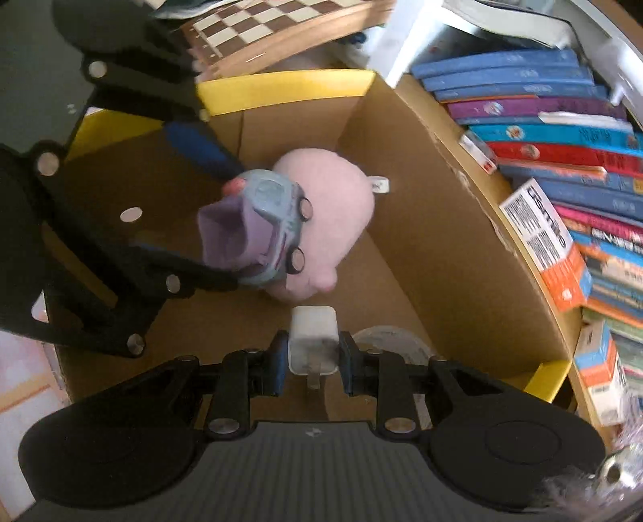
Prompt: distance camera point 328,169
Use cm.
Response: 18

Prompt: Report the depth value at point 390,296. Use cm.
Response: 23

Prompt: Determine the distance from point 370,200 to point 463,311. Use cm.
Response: 10

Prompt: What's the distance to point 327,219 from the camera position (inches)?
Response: 7

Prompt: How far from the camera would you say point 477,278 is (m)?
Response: 0.17

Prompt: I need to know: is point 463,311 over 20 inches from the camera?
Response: No

